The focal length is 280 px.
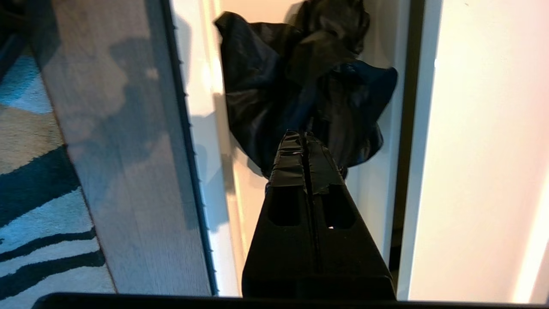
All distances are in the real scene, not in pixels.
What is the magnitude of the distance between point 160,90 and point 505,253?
622mm

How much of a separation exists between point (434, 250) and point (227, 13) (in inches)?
12.61

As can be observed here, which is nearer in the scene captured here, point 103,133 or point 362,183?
point 362,183

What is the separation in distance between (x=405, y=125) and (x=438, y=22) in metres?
0.091

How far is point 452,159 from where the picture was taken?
26.7 centimetres

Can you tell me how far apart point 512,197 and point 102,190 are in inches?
27.46

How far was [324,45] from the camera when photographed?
0.234 m

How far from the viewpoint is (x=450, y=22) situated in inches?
8.74

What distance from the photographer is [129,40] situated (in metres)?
0.521

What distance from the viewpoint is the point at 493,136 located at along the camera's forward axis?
0.274 meters

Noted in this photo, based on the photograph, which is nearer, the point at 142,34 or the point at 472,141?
the point at 472,141

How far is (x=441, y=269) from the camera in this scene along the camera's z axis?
1.032ft

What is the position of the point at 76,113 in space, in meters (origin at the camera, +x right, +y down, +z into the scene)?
(-0.390, -0.082, 0.533)

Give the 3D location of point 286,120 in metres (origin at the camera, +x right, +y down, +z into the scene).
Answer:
(0.009, -0.033, 0.264)

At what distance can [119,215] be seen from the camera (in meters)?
0.611

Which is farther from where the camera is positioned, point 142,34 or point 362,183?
point 142,34

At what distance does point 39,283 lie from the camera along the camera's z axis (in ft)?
1.969

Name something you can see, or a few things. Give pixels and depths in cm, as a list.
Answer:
- umbrella (296, 73): 24.2 cm
